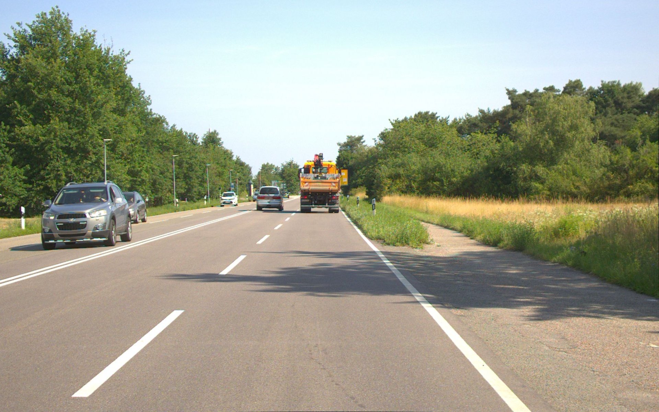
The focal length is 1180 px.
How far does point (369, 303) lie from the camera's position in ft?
51.3

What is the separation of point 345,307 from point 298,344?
11.8 feet

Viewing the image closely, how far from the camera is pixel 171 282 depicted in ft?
62.1

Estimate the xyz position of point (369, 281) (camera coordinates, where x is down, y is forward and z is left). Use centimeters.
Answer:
(130, 1938, -70)

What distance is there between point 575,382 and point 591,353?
6.31 feet

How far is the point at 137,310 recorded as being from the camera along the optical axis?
47.7 feet

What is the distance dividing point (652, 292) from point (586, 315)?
123 inches

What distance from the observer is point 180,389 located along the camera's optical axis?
8.89 meters

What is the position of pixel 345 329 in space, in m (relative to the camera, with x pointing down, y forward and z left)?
(1.38, 12.75, -0.20)

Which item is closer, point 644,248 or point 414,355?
point 414,355

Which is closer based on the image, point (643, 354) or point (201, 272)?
point (643, 354)

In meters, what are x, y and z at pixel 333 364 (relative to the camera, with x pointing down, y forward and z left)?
(1.41, 10.26, -0.06)

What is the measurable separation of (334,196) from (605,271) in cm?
5335

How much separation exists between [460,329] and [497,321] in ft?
4.41

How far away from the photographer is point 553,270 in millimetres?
22522

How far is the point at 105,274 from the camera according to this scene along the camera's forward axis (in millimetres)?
20195

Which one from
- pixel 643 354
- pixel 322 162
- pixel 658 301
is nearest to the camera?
pixel 643 354

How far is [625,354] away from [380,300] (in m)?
5.09

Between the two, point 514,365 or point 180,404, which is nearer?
point 180,404

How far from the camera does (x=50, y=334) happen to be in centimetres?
1216

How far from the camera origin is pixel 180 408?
8.19 metres

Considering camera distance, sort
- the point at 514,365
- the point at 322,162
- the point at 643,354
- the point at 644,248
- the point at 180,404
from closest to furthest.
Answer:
the point at 180,404
the point at 514,365
the point at 643,354
the point at 644,248
the point at 322,162

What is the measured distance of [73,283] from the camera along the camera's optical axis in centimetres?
1839
